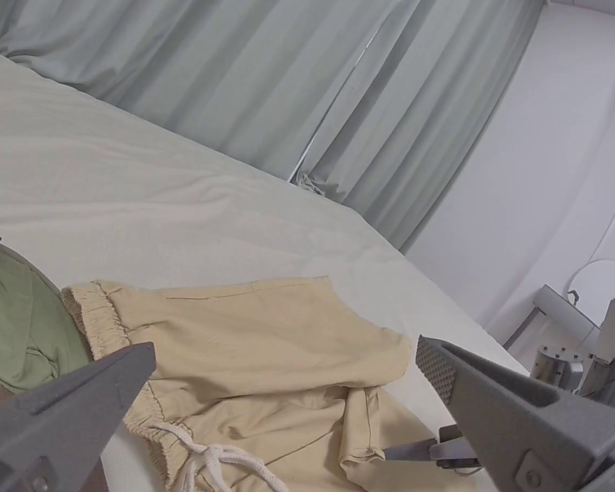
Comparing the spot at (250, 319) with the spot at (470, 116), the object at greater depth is the spot at (470, 116).
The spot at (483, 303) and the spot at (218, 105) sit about 2.239m from each other.
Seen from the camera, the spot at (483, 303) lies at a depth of 2.008m.
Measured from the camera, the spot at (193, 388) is 0.203m away.
